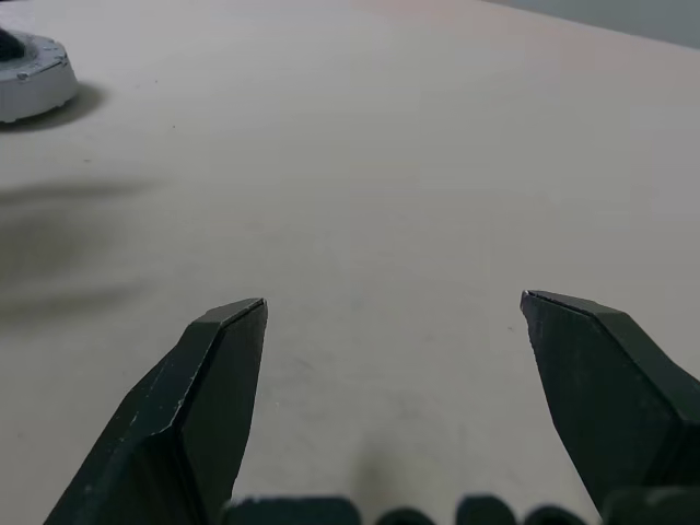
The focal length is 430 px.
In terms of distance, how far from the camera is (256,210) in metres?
0.230

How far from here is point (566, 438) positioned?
0.082m

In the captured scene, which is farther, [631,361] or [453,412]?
[453,412]

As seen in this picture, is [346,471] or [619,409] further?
[346,471]

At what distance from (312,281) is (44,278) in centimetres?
12.0

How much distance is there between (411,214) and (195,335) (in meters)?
0.174

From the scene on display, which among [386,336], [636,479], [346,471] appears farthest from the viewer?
[386,336]

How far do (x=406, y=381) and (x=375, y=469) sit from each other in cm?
3.5

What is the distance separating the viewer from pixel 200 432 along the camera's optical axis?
0.065m

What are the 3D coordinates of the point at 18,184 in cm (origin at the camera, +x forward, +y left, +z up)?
(24.3, 18.7, 4.4)

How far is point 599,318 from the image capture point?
7.6 centimetres

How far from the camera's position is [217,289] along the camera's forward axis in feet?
0.618

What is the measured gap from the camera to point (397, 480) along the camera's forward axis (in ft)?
0.443

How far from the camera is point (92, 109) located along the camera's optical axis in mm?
316

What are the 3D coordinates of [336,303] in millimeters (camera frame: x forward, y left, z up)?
(187, 4, -18)

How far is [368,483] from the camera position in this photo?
134 mm

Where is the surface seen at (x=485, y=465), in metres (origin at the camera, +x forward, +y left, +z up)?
(0.138, -0.045, -0.065)

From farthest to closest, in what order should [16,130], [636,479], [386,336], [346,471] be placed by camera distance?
1. [16,130]
2. [386,336]
3. [346,471]
4. [636,479]

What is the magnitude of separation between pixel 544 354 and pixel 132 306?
15.9 cm

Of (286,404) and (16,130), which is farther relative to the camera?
(16,130)

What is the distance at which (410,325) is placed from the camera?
18.0cm

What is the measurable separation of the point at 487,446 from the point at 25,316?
186 millimetres

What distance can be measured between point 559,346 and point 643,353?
0.019 metres
